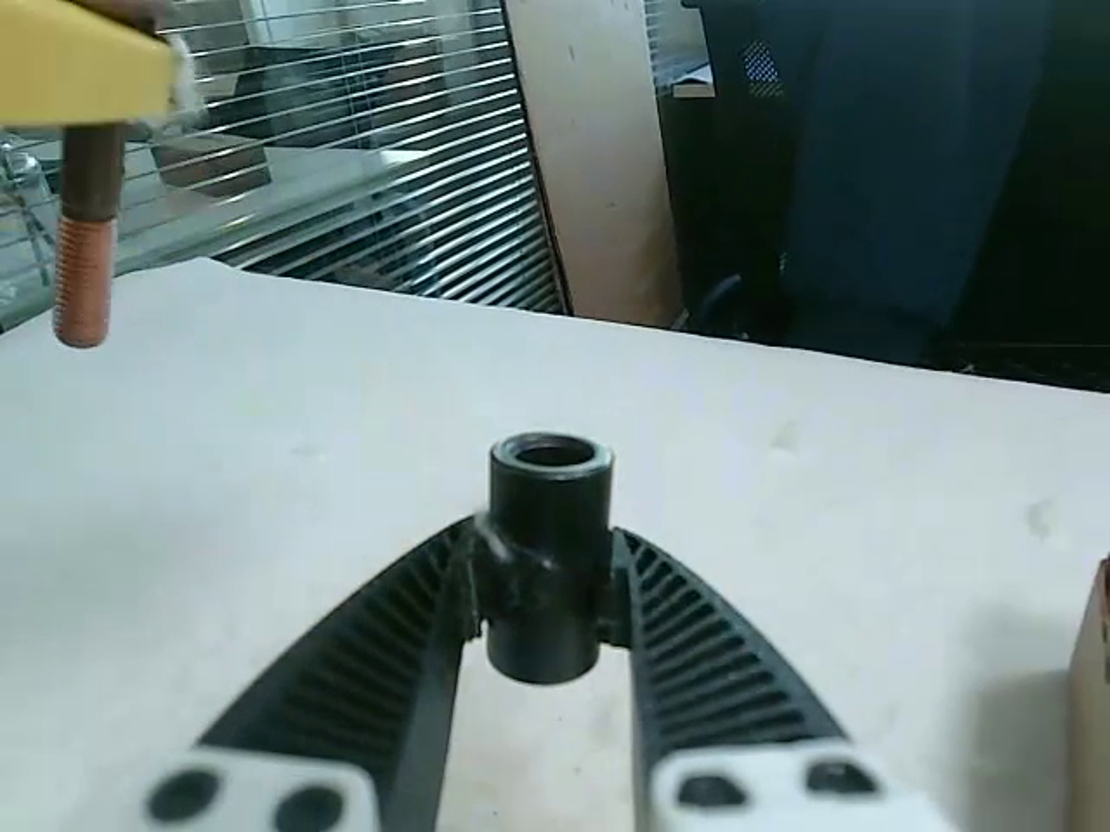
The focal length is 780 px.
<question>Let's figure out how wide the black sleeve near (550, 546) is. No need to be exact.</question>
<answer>around 2 centimeters</answer>
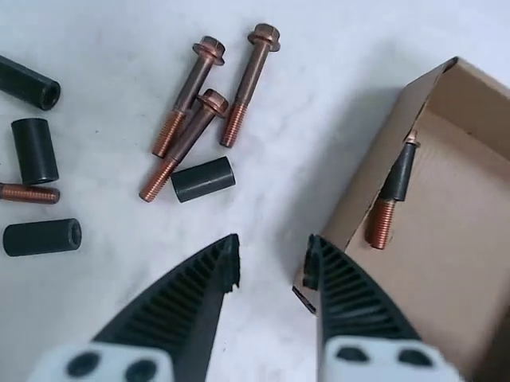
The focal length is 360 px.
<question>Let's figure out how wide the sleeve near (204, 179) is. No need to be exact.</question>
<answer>around 2 centimeters</answer>
